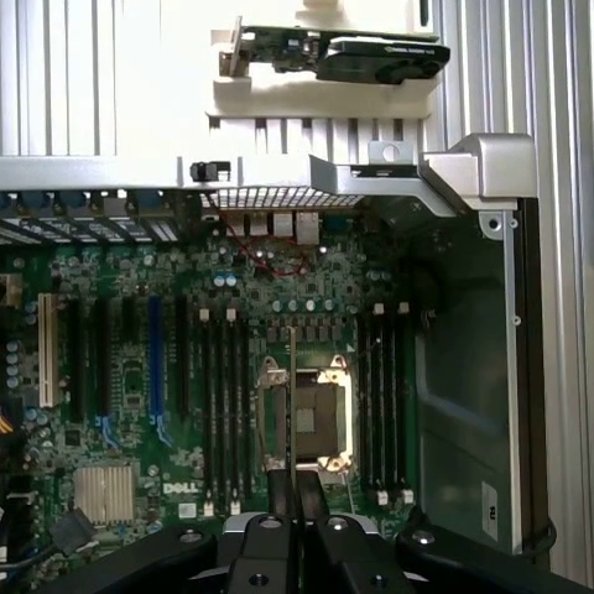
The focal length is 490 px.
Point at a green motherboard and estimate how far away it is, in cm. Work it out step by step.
Pixel: (155, 355)
Edges: (23, 416), (413, 367)
Apparent size = sqrt((413 - 23)^2 + (416 - 367)^2) = 393 px
Real size: about 30.9 cm
Distance from the camera = focal length * real size / apparent size = 490 * 30.9 / 393 = 38.5 cm
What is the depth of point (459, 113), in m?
0.43
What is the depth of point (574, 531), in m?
0.43
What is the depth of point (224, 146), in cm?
41.3
